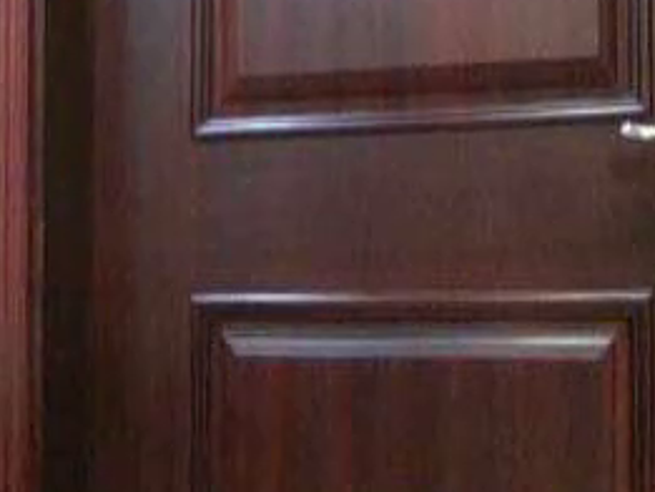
How do the spot at pixel (x=11, y=161) and the spot at pixel (x=129, y=16) compare, which is closer to the camera?
Answer:
the spot at pixel (x=11, y=161)
depth of the spot at pixel (x=457, y=259)
Roughly is fine.
Answer:
around 0.82 meters
0.6 meters: is the spot at pixel (x=277, y=302) farther than that from the camera?
Answer:
yes
what is distance of the spot at pixel (x=533, y=257) to the camera
Roughly is fine.
Answer:
around 0.81 meters
Judging from the image, how far is the spot at pixel (x=129, y=16) from the spot at pixel (x=475, y=36)? Roughly is fine.
Answer:
around 0.37 meters
Measure the straight-line distance from the spot at pixel (x=277, y=302) to the spot at pixel (x=457, y=259). Roughly is fine.
Answer:
around 0.19 meters
Estimate depth: the spot at pixel (x=475, y=36). Roughly is fine.
Answer:
around 0.84 meters
Please report the distance between the lens and the spot at pixel (x=473, y=385). Roughly is fine.
Answer:
around 0.81 meters
